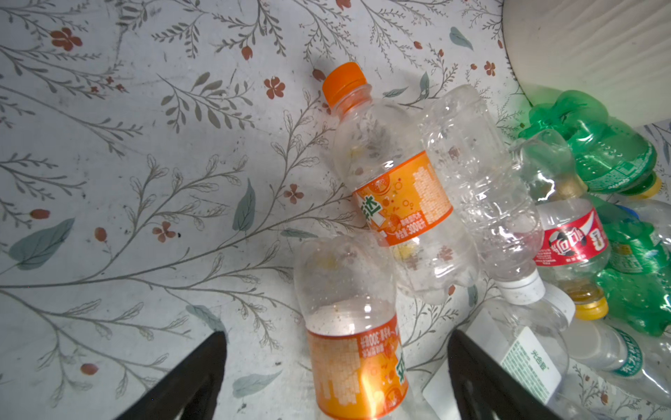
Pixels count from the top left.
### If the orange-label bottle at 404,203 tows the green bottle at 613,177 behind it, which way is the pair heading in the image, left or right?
Left.

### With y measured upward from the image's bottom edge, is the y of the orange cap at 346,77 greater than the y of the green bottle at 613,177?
Yes.

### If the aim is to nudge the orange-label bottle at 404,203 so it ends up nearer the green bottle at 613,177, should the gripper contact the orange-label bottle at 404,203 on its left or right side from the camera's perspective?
Left.

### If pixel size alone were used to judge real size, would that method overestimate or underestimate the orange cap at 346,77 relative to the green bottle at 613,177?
Overestimate.

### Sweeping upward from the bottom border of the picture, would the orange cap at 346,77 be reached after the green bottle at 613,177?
Yes.

